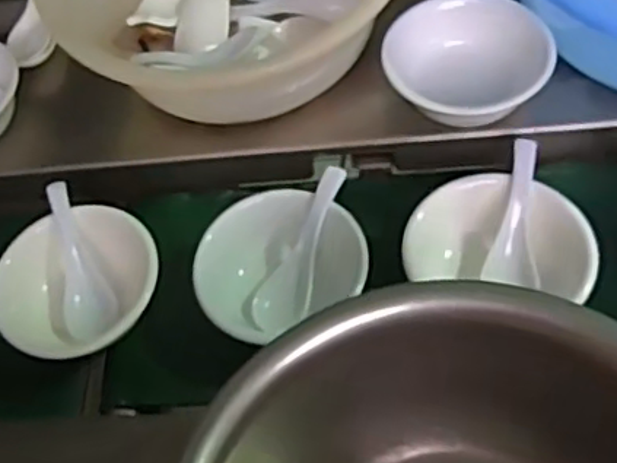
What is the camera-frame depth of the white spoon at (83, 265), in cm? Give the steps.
Edge pixels: (63, 182), (80, 344)
Real span across the view ~ 11.5 cm
Span in the image = sqrt((80 - 63)**2 + (344 - 182)**2) = 163 px
Focal length ~ 810 px
Depth = focal length * real span / span in the image = 810 * 11.5 / 163 = 57.1 cm
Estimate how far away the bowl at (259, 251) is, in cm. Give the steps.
Edge pixels: (197, 303), (356, 220)
Real span across the view ~ 12.2 cm
Span in the image = sqrt((356 - 197)**2 + (303 - 220)**2) = 179 px
Depth = focal length * real span / span in the image = 810 * 12.2 / 179 = 55.2 cm
